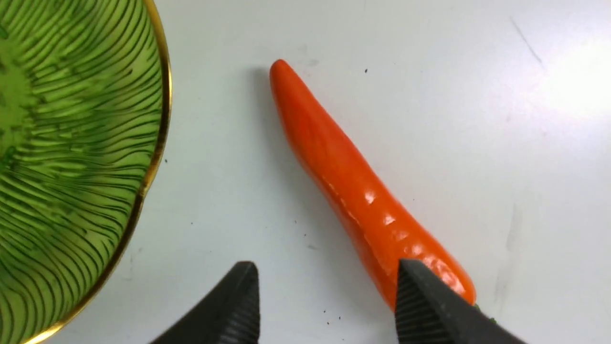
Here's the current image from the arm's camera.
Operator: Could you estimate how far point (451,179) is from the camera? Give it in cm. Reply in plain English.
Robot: About 22.9 centimeters.
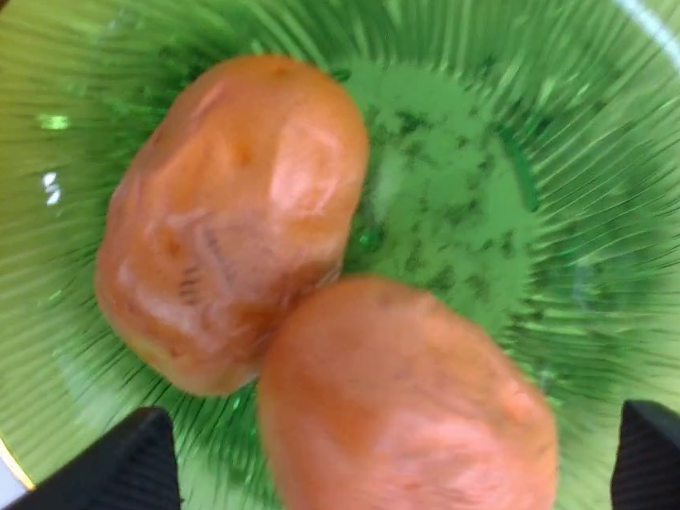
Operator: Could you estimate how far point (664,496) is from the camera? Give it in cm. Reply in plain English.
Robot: About 9.8 centimeters.
